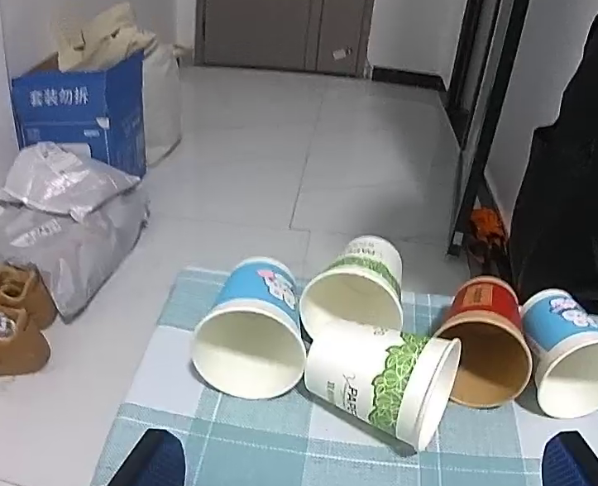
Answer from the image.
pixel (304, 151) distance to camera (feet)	5
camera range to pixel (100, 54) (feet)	4
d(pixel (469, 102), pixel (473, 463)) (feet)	6
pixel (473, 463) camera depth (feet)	1
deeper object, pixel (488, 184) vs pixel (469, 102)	pixel (469, 102)
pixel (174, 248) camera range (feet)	4
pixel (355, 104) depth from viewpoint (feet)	7
